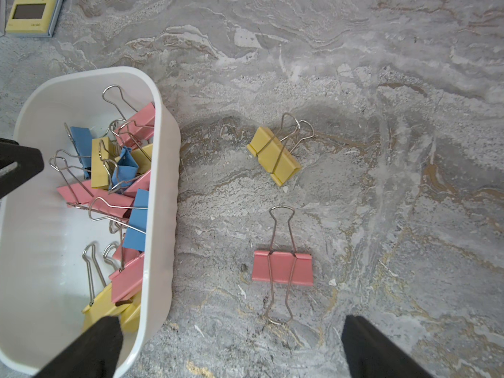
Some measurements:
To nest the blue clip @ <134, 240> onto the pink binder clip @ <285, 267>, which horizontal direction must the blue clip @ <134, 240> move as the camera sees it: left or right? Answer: Right.
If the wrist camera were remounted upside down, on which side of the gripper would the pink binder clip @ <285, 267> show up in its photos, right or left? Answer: Left.
